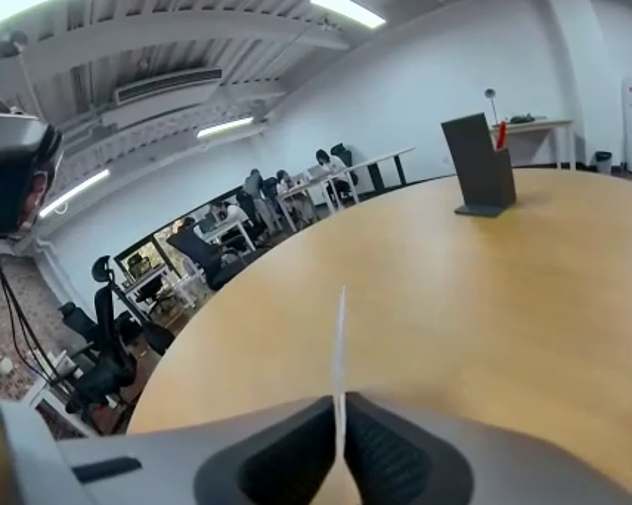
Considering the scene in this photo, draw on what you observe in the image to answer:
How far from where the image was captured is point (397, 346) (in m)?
0.17

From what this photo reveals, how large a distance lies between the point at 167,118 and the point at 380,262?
4.22 meters

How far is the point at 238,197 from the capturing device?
3788 millimetres

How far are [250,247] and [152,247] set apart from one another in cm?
268.3

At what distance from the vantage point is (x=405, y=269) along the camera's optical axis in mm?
276

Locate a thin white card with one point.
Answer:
[341, 352]

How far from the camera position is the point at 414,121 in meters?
3.20

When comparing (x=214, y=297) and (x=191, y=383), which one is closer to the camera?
(x=191, y=383)

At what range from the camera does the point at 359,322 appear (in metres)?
0.22

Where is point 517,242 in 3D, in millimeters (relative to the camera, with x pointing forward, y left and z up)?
(212, -247, 19)

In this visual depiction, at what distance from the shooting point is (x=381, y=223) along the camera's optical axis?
471mm

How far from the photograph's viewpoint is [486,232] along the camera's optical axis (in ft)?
0.86

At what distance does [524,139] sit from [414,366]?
12.822ft

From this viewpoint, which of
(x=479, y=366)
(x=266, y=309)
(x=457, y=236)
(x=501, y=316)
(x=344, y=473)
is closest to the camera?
(x=344, y=473)

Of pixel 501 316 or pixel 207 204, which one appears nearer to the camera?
pixel 501 316

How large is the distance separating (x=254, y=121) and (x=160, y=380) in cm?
588.1

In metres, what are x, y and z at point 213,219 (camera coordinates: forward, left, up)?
(3.540, 1.674, 0.561)

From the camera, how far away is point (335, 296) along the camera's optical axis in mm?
292
